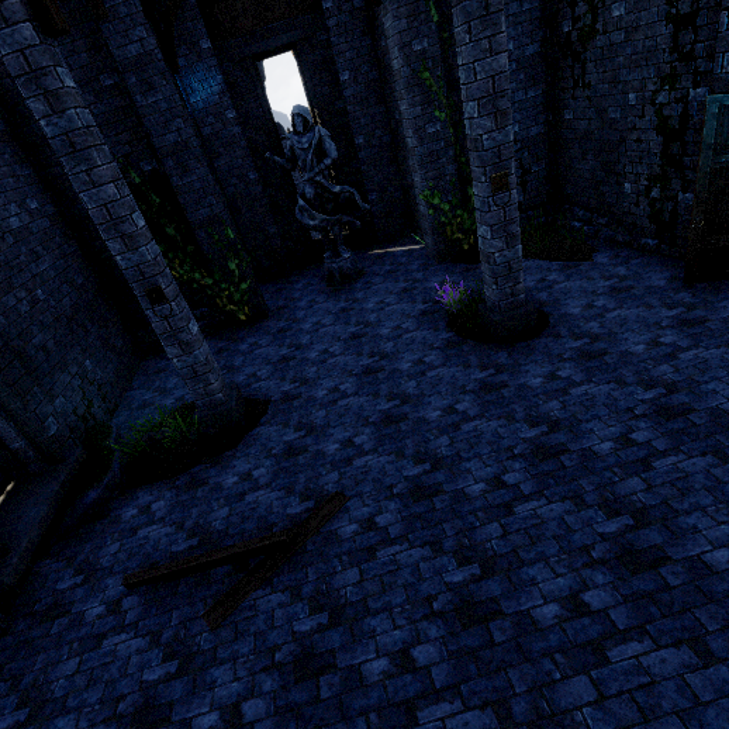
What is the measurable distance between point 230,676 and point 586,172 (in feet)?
36.5

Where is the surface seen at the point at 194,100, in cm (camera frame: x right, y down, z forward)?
(-428, -658, 1151)

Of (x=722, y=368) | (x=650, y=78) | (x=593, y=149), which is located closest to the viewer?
(x=722, y=368)

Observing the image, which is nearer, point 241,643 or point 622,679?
point 622,679

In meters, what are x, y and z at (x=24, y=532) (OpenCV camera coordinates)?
(-4.25, 2.11, 5.37)

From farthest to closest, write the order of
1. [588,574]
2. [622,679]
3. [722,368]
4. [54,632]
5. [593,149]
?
[593,149] > [722,368] > [54,632] > [588,574] > [622,679]

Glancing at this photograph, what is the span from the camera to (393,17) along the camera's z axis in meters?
9.08

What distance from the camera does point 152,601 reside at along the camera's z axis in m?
4.75

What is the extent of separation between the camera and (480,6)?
17.8ft

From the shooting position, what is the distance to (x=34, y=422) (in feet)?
20.5

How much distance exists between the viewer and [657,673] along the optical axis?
318 centimetres

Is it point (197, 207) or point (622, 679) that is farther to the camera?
point (197, 207)

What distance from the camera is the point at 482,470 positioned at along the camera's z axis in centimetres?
522

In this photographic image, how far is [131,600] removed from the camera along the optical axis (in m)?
4.84

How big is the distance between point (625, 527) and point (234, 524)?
4.27m

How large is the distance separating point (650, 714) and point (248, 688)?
307cm

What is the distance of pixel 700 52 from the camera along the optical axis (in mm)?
6910

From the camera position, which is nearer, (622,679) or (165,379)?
(622,679)

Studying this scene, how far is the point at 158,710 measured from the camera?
375 centimetres

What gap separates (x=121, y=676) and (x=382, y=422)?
4.11 m

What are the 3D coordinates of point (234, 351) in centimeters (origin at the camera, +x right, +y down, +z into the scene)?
(-295, -27, 1008)

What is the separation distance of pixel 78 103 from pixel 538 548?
6.86 metres

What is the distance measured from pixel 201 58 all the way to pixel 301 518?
1142 cm
